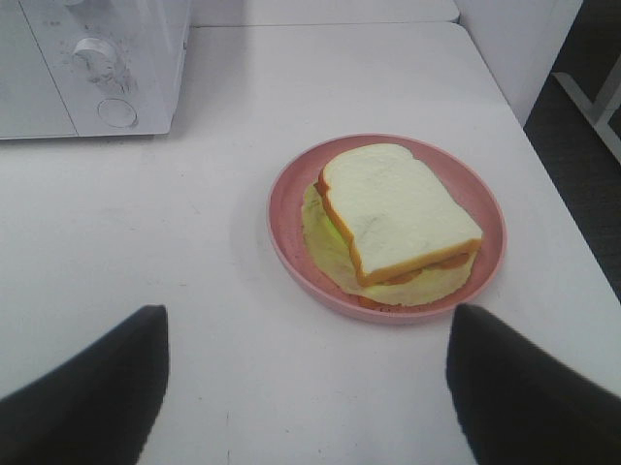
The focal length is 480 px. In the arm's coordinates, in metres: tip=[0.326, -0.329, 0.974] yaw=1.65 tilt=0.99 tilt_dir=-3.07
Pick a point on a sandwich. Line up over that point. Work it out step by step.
Sandwich: pixel (393, 207)
Spot straight below the gripper: below the image
Gap right in the image ~ 0.079 m
Gap up in the image ~ 0.199 m
Image right, in the arm's axes = (cos(yaw), sin(yaw)) = (cos(1.65), sin(1.65)) = (-0.079, 0.997)
Image up, in the arm's axes = (-sin(yaw), cos(yaw)) = (-0.997, -0.079)
Move = gap right * image right + gap up * image up = 0.079 * (-0.079, 0.997) + 0.199 * (-0.997, -0.079) = (-0.205, 0.063) m
Target = tip + move = (0.326, -0.329) + (-0.205, 0.063) = (0.121, -0.266) m
Length of the move = sqrt((-0.205)**2 + 0.063**2) = 0.214 m
Already lined up (within 0.02 m)? 0.214 >= 0.02, so no
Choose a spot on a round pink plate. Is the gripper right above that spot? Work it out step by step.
Round pink plate: pixel (282, 207)
Spot straight below the gripper: below the image
Gap right in the image ~ -0.016 m
Gap up in the image ~ 0.221 m
Image right, in the arm's axes = (cos(yaw), sin(yaw)) = (cos(1.65), sin(1.65)) = (-0.079, 0.997)
Image up, in the arm's axes = (-sin(yaw), cos(yaw)) = (-0.997, -0.079)
Move = gap right * image right + gap up * image up = -0.016 * (-0.079, 0.997) + 0.221 * (-0.997, -0.079) = (-0.219, -0.033) m
Target = tip + move = (0.326, -0.329) + (-0.219, -0.033) = (0.107, -0.362) m
Length of the move = sqrt((-0.219)**2 + (-0.033)**2) = 0.221 m
Lined up (within 0.02 m)? 0.221 >= 0.02, so no
